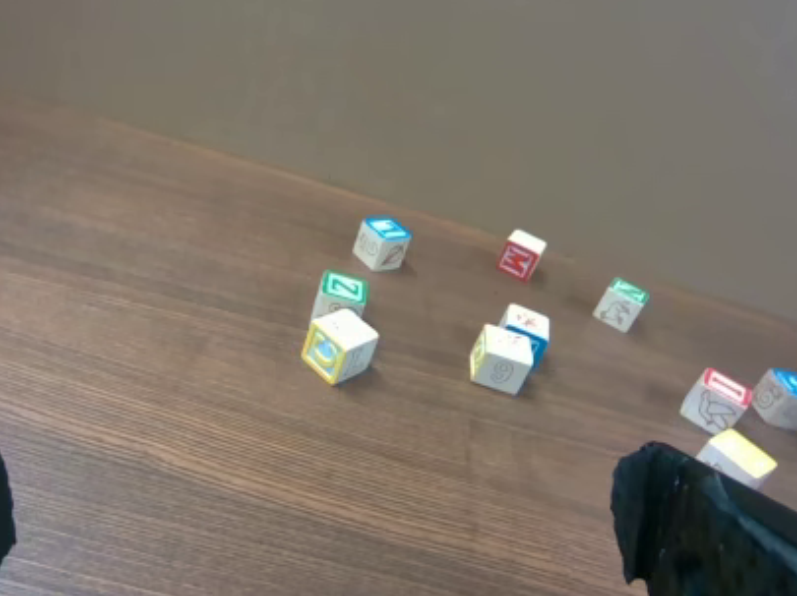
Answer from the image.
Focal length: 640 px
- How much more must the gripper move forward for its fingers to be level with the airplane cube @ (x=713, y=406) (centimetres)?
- 27.0 cm
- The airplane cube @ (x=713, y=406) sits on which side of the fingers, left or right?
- right
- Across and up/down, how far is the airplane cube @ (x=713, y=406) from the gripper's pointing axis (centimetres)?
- 26.4 cm to the right; 21.2 cm down
